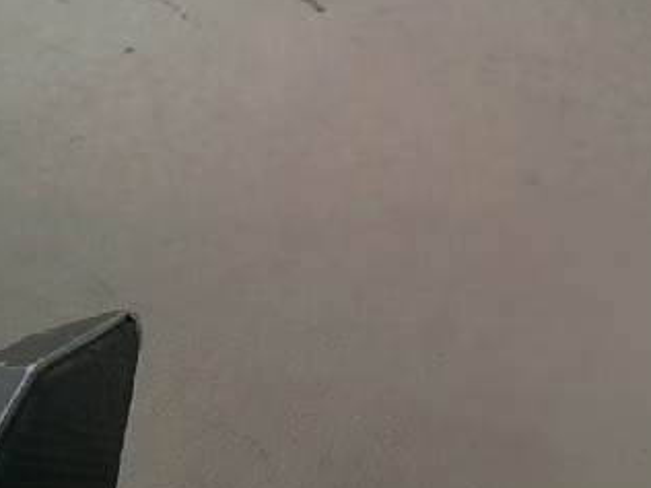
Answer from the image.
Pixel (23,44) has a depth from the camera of 6.8 inches.
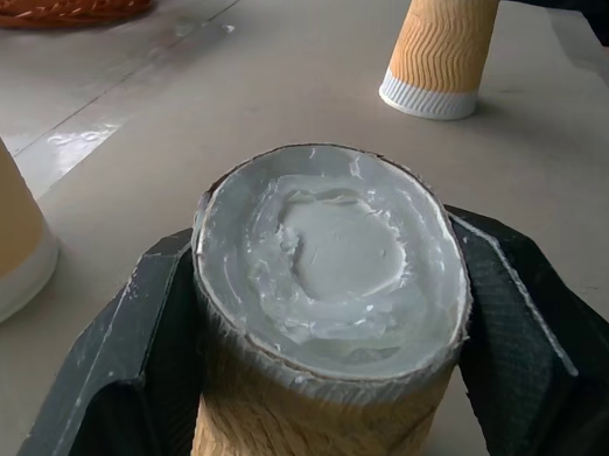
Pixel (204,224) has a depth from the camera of 3.2 inches.
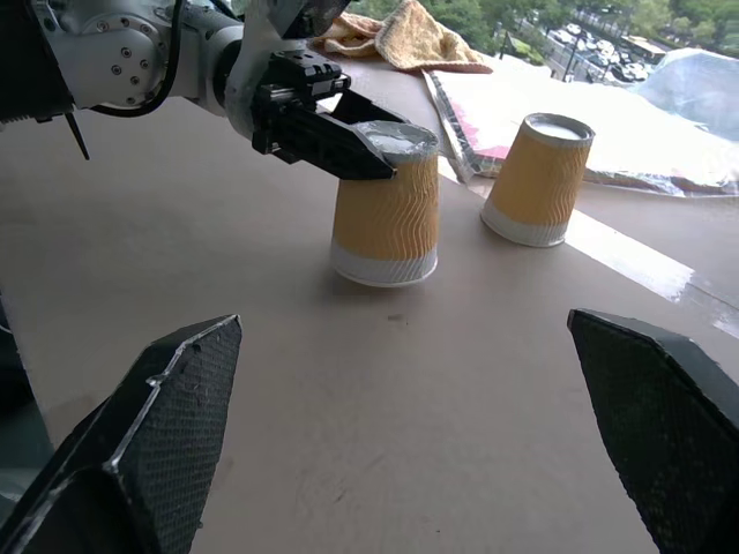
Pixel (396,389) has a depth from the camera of 9.2 inches.
